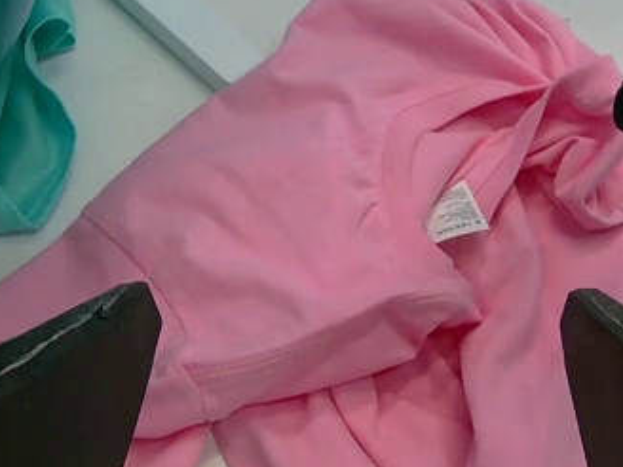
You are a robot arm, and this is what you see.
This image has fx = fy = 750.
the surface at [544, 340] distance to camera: 349 mm
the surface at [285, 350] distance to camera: 301 mm
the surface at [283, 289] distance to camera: 323 mm
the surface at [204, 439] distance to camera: 311 mm
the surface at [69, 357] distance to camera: 117 mm
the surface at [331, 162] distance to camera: 366 mm
